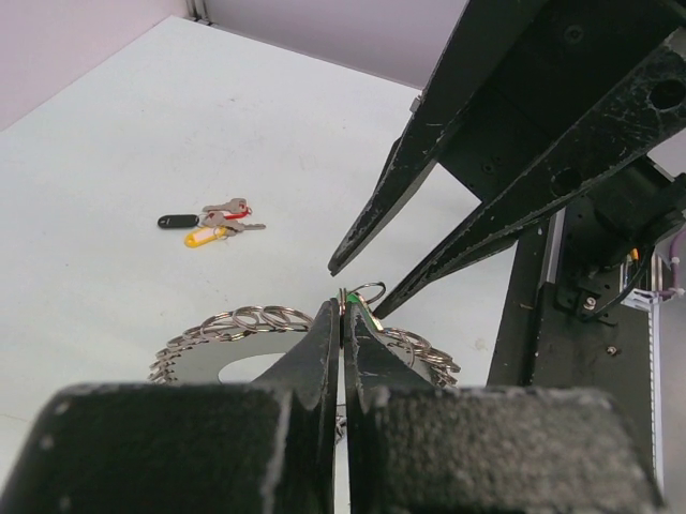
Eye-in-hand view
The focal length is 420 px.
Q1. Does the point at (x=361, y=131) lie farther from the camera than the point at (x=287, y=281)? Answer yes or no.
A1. yes

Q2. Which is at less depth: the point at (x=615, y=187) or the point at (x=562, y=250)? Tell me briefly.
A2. The point at (x=615, y=187), it seems.

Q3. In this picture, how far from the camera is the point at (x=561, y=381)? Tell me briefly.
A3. 42.4cm, roughly.

